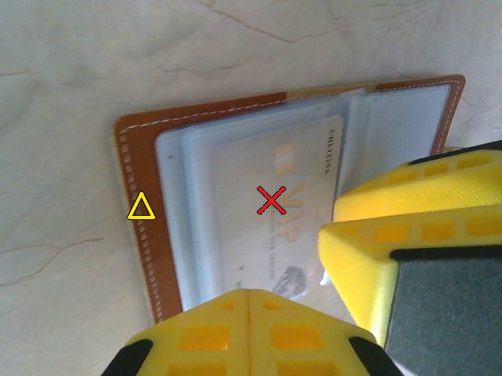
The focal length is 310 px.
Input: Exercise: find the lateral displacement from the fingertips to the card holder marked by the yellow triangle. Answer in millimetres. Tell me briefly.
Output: Maybe 34 millimetres to the left.
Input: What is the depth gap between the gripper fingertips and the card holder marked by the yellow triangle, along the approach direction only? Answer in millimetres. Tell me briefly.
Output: 17 millimetres in the pointing direction.
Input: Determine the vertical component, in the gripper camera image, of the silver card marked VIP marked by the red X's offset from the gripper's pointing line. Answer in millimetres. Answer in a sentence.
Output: That's 17 millimetres up, gripper frame.
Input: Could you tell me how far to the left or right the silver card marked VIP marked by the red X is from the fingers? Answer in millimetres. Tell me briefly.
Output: Close to 9 millimetres to the right.
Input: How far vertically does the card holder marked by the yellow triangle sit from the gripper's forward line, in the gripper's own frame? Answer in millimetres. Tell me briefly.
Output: Target offset 25 millimetres up.
